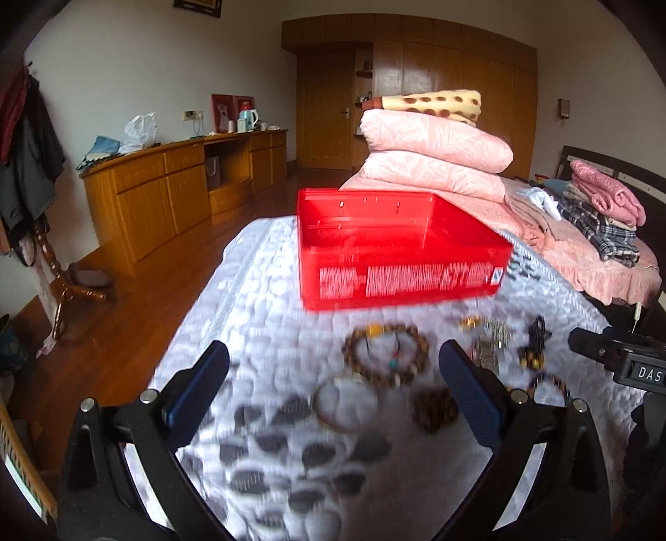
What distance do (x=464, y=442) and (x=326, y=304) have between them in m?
0.173

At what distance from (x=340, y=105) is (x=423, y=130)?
3.199m

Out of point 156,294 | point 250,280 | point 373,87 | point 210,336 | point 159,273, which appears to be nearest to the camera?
point 210,336

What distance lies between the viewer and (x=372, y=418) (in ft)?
0.509

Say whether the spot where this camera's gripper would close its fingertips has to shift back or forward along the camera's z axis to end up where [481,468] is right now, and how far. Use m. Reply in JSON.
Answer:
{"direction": "back", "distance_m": 0.019}

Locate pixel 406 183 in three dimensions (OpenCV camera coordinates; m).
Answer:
(0.292, -0.365, 0.970)

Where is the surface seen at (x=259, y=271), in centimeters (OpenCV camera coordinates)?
(-9.4, -0.3, 30.9)

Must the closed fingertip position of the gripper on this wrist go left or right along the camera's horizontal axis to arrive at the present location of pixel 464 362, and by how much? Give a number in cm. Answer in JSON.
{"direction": "right", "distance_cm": 5.0}

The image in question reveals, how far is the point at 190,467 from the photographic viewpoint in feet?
0.352

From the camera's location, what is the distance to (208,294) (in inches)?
10.59

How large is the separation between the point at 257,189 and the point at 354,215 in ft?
7.144

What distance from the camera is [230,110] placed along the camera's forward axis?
7.093 feet

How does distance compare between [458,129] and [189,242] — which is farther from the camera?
[189,242]

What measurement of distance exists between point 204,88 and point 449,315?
2681 millimetres

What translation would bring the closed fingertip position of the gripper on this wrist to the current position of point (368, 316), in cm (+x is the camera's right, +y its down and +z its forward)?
(3.3, 0.8, 11.8)

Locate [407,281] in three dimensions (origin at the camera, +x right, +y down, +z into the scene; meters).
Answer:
(0.071, 0.008, 0.243)

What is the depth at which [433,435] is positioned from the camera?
0.141 m

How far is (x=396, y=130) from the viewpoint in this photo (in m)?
0.874

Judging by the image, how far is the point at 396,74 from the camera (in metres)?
2.530

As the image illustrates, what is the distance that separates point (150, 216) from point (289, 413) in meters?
1.533

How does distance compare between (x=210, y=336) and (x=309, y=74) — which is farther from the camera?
(x=309, y=74)

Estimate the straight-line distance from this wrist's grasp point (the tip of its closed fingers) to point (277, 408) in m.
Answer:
0.078

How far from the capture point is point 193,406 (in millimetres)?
67

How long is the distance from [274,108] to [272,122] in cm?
20.7

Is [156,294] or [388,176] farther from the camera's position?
[156,294]

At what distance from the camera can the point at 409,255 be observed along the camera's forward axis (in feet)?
0.748

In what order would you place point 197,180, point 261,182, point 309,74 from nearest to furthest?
point 197,180 < point 261,182 < point 309,74
